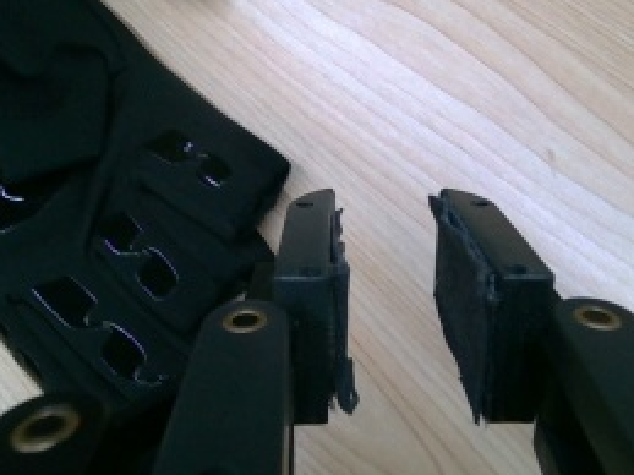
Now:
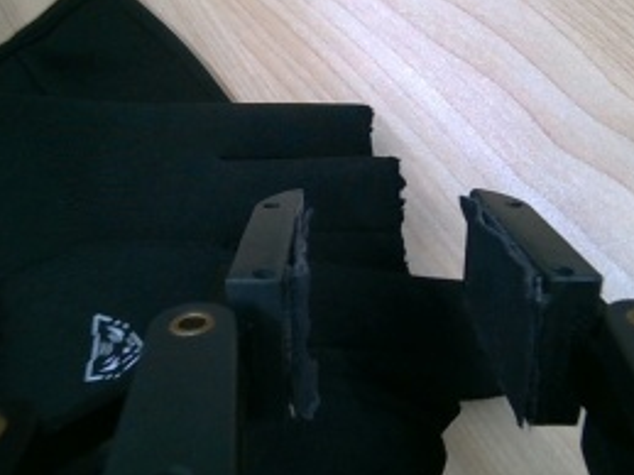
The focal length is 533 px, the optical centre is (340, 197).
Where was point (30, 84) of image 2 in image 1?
out of view
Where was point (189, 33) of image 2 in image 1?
out of view
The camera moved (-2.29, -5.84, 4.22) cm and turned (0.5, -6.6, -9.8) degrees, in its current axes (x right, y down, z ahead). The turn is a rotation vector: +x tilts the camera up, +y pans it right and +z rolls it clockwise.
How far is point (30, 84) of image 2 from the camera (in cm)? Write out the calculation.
Match in image 1: out of view, so can't triangulate
Depth by eye ~ 16.6 cm
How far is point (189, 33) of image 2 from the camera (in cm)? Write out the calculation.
Match in image 1: out of view, so can't triangulate
Depth by eye ~ 18.0 cm
